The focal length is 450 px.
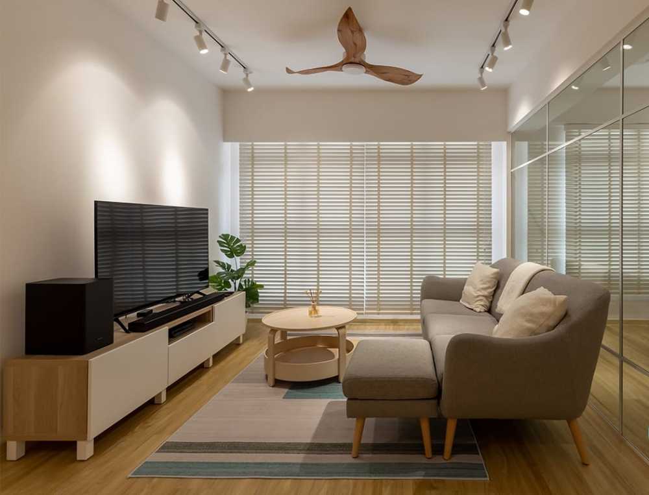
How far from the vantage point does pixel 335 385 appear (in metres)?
3.40

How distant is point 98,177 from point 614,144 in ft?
10.7

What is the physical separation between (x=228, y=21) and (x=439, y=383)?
10.1ft

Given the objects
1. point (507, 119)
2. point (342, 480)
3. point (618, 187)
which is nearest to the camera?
point (342, 480)

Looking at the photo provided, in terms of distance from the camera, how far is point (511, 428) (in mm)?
2633

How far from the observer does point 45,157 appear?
2.63m

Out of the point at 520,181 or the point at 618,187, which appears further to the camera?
the point at 520,181

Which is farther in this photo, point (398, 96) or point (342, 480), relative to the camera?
point (398, 96)

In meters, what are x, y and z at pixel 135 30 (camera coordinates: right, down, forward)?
(-1.50, -1.72, 3.59)

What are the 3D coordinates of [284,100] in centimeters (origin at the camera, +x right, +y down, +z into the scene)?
(-49, -180, 554)

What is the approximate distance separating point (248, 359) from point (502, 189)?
3644 mm

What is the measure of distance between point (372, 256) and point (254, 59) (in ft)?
8.79

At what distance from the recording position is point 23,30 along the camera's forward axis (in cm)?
246

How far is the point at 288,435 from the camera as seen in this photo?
259cm

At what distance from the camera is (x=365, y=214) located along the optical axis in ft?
18.8

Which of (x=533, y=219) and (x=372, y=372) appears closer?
(x=372, y=372)

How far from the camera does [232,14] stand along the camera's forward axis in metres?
3.46

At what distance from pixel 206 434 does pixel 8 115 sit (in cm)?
203

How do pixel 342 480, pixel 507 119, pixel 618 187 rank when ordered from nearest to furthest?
pixel 342 480, pixel 618 187, pixel 507 119

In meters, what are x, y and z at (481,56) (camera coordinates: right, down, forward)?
(1.49, -1.81, 4.30)

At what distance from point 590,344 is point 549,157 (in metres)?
2.09

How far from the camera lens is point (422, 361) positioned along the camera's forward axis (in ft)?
8.14

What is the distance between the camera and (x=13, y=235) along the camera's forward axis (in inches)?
94.8
